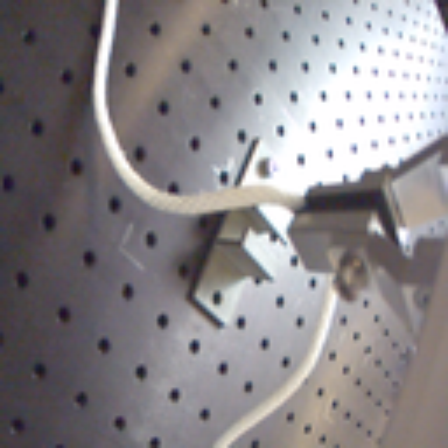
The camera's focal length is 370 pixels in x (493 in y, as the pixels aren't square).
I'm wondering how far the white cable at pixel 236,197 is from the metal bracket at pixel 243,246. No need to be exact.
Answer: 2 inches
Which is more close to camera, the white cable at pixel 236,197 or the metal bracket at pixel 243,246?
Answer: The white cable
